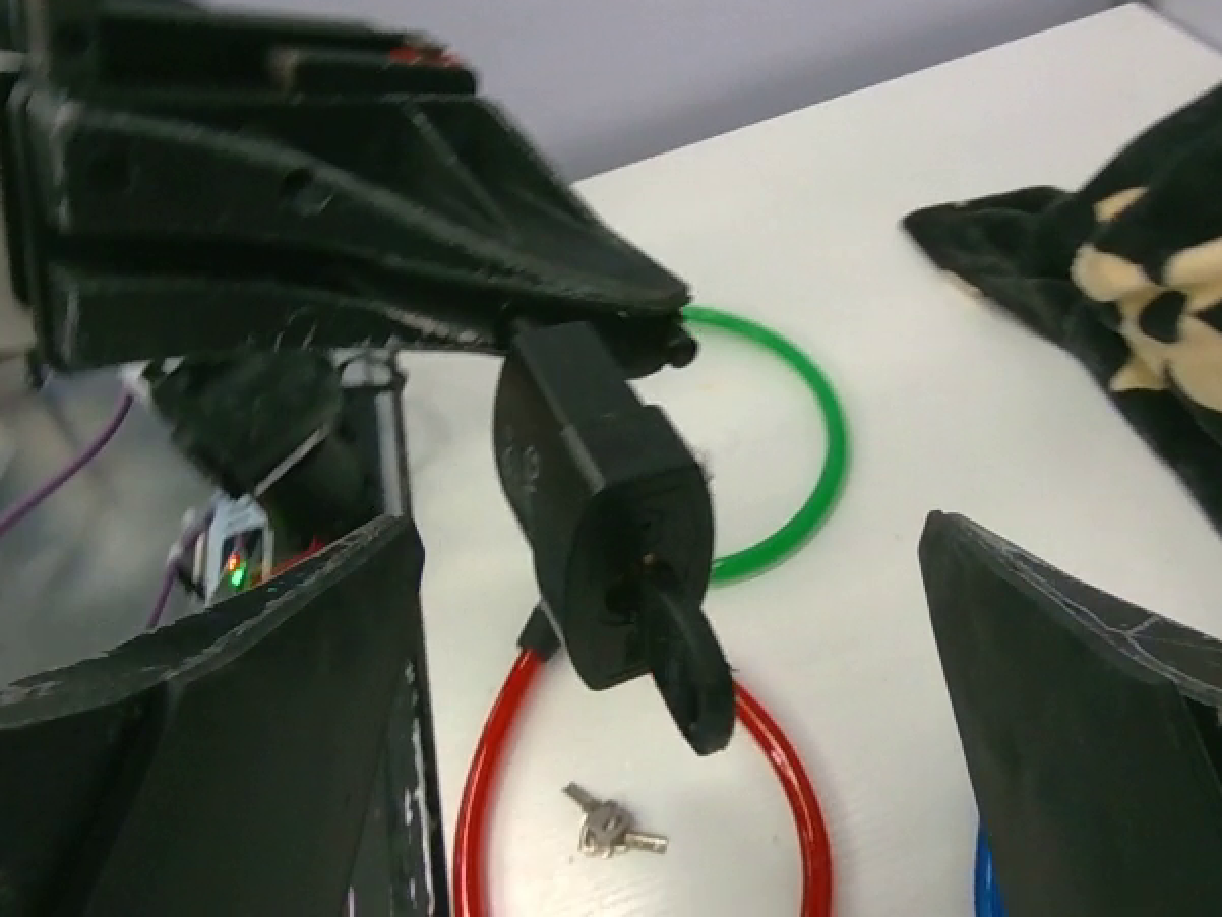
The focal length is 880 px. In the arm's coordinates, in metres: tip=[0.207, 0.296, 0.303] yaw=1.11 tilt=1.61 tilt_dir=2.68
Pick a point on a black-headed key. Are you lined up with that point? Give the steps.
Black-headed key: pixel (686, 663)
Going straight down, the gripper lands at: (669, 530)
Offset right in the picture ≈ 0.002 m
Offset up in the picture ≈ -0.022 m
Picture right, in the arm's axes = (cos(yaw), sin(yaw)) = (cos(1.11), sin(1.11)) = (0.445, 0.896)
Picture up, in the arm's axes = (-sin(yaw), cos(yaw)) = (-0.896, 0.445)
Move = offset right · picture right + offset up · picture up = 0.002 · (0.445, 0.896) + (-0.022) · (-0.896, 0.445) = (0.021, -0.008) m
New position = tip + move = (0.207, 0.296) + (0.021, -0.008) = (0.228, 0.288) m
Distance to move = √(0.021² + (-0.008)²) = 0.022 m
Lined up (within 0.02 m)? 0.022 ≥ 0.02, so no
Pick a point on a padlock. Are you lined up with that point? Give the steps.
Padlock: pixel (604, 491)
Going straight down, the gripper lands at: (669, 530)
Offset right in the picture ≈ -0.007 m
Offset up in the picture ≈ -0.004 m
Picture right, in the arm's axes = (cos(yaw), sin(yaw)) = (cos(1.11), sin(1.11)) = (0.445, 0.896)
Picture up, in the arm's axes = (-sin(yaw), cos(yaw)) = (-0.896, 0.445)
Move = offset right · picture right + offset up · picture up = -0.007 · (0.445, 0.896) + (-0.004) · (-0.896, 0.445) = (0.000, -0.008) m
New position = tip + move = (0.207, 0.296) + (0.000, -0.008) = (0.207, 0.288) m
Distance to move = √(0.000² + (-0.008)²) = 0.008 m
Lined up (within 0.02 m)? 0.008 < 0.02, so yes
